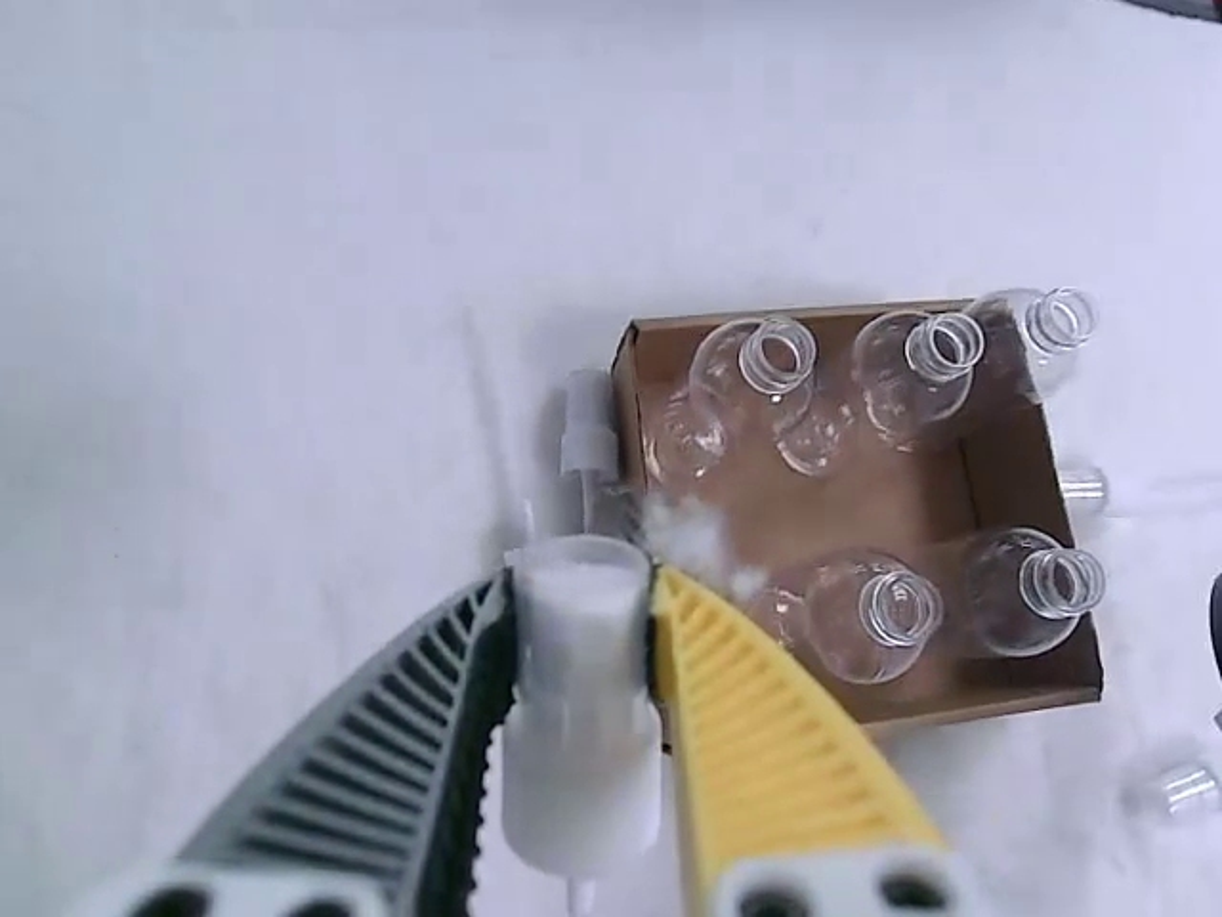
the bottle located at (1028, 587), width
Spell it out. fifty-two millimetres
How far off is the brown cardboard box located at (898, 501) from the bottle located at (1028, 587)? Spell it out. sixty-four millimetres
